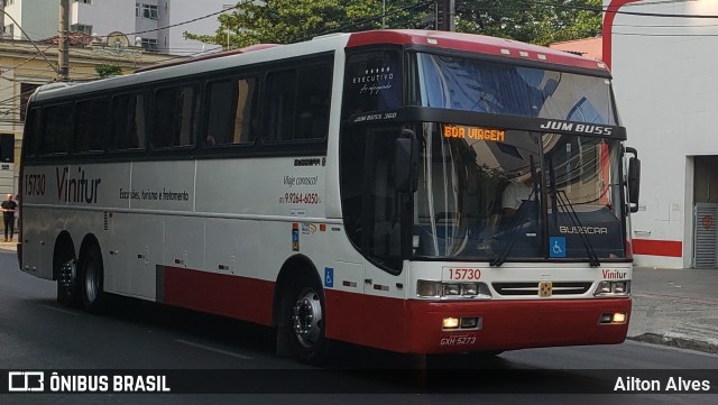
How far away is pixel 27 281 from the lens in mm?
22797

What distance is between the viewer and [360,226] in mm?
10555

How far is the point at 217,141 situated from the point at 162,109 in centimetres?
180

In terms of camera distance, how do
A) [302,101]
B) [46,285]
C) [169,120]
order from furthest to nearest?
[46,285] → [169,120] → [302,101]

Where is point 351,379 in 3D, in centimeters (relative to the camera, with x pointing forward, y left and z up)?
(1071, 7, -173)

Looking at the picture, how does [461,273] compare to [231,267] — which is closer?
[461,273]

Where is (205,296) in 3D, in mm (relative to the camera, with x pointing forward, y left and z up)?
(13445, 1878, -1155)

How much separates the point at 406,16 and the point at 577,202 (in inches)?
1444

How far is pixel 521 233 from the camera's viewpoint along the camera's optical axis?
33.5 ft

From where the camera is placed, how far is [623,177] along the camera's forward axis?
1103 centimetres

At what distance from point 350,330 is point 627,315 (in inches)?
109

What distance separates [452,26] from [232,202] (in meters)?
12.4

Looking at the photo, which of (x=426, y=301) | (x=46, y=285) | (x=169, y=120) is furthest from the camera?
(x=46, y=285)

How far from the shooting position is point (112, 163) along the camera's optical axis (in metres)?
16.0

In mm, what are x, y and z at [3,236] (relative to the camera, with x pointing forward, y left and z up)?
(46250, 14975, -1419)

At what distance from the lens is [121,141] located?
52.0 feet

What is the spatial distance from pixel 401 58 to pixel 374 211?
1.45 m

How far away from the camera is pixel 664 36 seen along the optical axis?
28.9 meters

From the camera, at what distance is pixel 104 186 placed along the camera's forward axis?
16203 mm

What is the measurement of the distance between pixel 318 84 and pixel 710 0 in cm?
1918

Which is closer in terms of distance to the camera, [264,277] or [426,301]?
[426,301]

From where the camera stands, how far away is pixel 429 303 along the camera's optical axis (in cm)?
972

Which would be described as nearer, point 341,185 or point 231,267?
point 341,185
